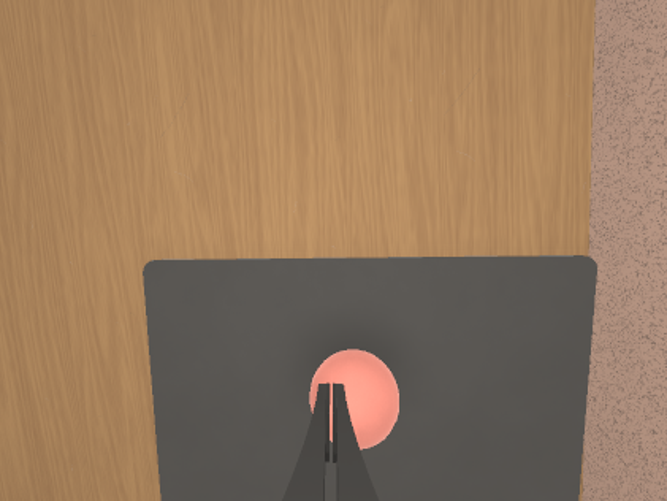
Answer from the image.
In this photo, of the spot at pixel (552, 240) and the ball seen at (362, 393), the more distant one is the spot at pixel (552, 240).
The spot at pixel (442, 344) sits 9.8 inches from the camera.
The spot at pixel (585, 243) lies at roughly 9.5 inches from the camera.
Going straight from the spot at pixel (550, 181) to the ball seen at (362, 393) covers 8.6 inches.
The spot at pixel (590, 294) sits 9.6 inches from the camera.
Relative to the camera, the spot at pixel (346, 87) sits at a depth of 9.1 inches.
